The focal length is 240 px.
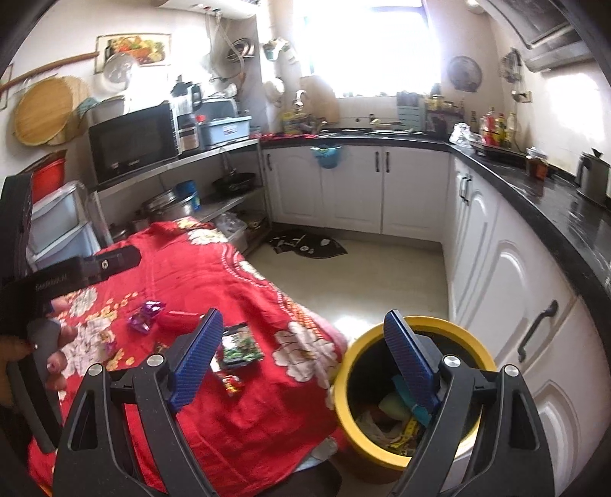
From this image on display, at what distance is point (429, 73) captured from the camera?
125.5 centimetres

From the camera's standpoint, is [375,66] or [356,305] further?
[375,66]

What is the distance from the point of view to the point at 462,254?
2.640 ft

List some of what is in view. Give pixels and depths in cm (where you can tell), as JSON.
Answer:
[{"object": "dark mat", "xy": [305, 245], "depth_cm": 165.0}, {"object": "yellow-rimmed bin", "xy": [409, 393]}, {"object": "metal shelf", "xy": [179, 160]}, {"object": "black counter", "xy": [553, 214]}]

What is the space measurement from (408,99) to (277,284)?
1.663m

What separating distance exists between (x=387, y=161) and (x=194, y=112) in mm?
1153

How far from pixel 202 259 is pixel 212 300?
0.482 ft

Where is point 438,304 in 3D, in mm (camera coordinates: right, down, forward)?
(685, 273, 1029)

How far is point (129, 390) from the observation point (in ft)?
0.174

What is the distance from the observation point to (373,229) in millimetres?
1534

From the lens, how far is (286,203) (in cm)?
172.3

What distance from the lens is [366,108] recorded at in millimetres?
1592

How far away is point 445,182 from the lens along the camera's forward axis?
115.2cm

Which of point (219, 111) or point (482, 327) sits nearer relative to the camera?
point (482, 327)

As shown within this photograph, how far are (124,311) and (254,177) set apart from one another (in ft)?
4.462

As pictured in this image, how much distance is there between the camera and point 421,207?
130.0 cm

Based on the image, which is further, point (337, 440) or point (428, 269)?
point (428, 269)
